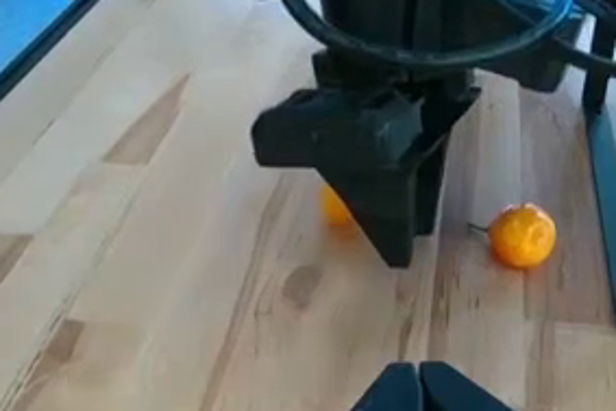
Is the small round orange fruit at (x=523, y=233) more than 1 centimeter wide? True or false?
True.
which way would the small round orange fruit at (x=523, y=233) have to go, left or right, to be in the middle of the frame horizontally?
Left.
